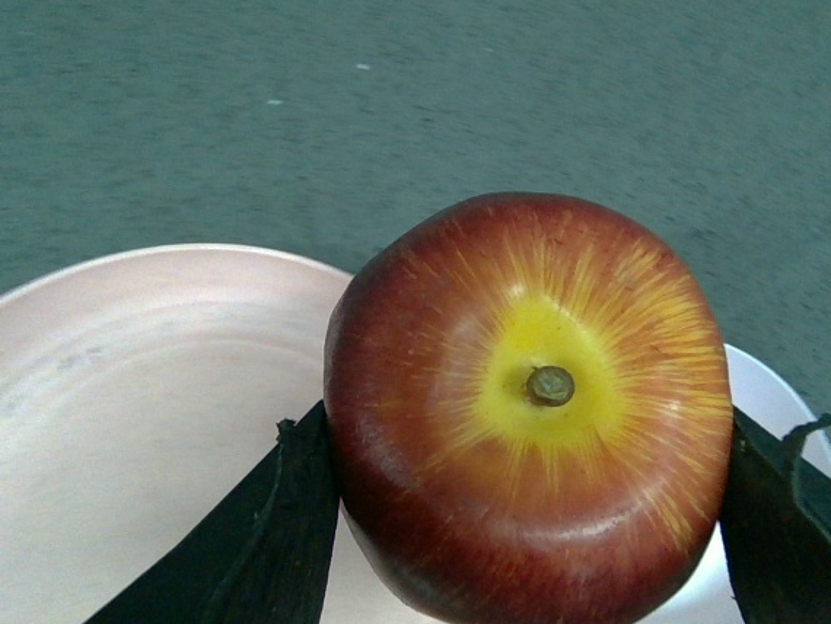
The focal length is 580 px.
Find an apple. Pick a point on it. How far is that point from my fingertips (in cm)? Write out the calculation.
Where the fingertips would meet: at (524, 422), depth ≈ 10.2 cm
Apple: at (529, 408), depth ≈ 8.5 cm
Ahead = object depth - fingertip depth = 8.5 - 10.2 = -1.7 cm
Right of the fingertips ≈ -0.1 cm
Down from the fingertips ≈ -0.5 cm
Total distance = sqrt(ahead^2 + right^2 + down^2) = sqrt((-1.7)^2 + (-0.1)^2 + (-0.5)^2) = 1.8 cm
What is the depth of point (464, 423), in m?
0.08
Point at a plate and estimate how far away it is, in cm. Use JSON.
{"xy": [153, 365], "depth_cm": 22.1}
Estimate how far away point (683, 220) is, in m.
0.32
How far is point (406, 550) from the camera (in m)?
0.08
